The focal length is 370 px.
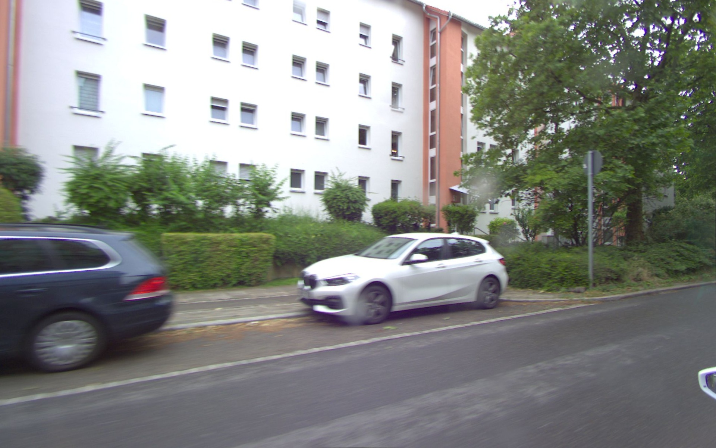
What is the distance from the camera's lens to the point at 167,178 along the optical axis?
426 inches

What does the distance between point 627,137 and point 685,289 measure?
396 centimetres

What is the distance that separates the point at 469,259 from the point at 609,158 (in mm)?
5466

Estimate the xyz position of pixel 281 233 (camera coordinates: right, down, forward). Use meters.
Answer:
(-2.75, 0.24, 12.71)

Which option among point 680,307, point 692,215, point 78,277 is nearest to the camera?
point 78,277

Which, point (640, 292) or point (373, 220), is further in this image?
point (373, 220)

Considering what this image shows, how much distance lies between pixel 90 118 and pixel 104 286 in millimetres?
12860

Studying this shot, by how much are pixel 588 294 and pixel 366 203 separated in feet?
32.1

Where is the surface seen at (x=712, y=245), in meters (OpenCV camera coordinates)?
(12.12, 0.61, 12.66)

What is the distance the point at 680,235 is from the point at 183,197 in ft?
52.1

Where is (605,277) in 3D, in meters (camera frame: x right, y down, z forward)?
(5.97, 1.19, 8.97)

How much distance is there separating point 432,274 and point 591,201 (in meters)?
5.85

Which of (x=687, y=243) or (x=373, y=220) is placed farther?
(x=373, y=220)

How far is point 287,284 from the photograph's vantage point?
1116 cm

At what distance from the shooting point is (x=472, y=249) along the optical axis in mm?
7089

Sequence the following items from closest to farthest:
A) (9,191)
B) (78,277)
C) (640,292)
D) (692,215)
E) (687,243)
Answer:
1. (78,277)
2. (640,292)
3. (9,191)
4. (687,243)
5. (692,215)

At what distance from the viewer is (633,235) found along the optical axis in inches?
494

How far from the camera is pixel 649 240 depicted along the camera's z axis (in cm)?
1258

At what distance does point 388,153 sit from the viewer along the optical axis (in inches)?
806

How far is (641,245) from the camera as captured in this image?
37.4 feet

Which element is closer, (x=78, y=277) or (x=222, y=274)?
(x=78, y=277)

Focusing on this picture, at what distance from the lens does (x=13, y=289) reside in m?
3.67

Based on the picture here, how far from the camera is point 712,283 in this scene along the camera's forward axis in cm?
1015
